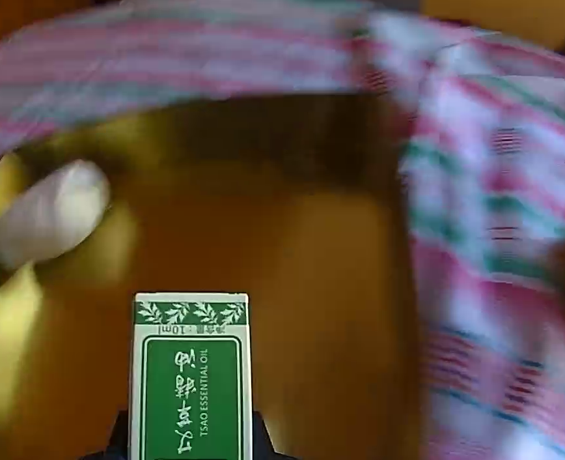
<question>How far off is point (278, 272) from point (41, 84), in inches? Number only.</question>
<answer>15.6</answer>
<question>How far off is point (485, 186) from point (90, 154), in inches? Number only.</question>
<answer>10.5</answer>
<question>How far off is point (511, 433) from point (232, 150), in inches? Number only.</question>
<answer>8.9</answer>
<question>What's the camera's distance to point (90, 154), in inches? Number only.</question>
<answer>10.1</answer>
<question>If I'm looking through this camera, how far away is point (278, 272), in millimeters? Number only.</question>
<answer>216</answer>
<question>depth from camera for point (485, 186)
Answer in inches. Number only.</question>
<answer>9.5</answer>
